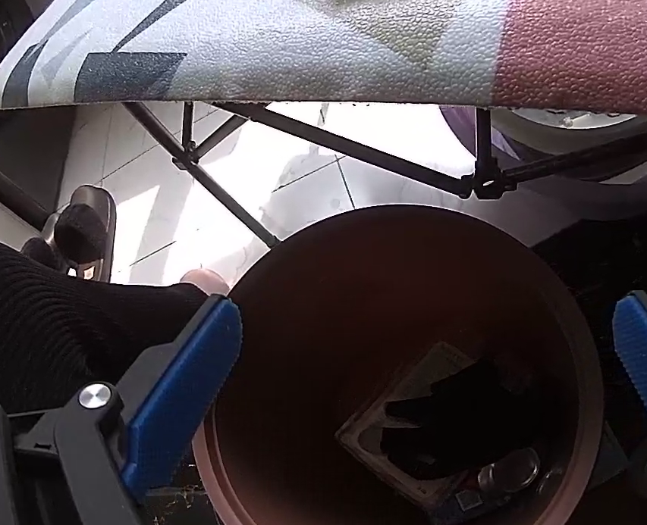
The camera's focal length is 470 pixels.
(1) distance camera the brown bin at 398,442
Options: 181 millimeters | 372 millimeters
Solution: 372 millimeters
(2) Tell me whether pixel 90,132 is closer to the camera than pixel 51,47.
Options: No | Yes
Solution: No
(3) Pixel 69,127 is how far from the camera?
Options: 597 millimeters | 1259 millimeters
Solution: 1259 millimeters
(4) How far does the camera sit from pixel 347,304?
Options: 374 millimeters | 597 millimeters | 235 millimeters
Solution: 374 millimeters
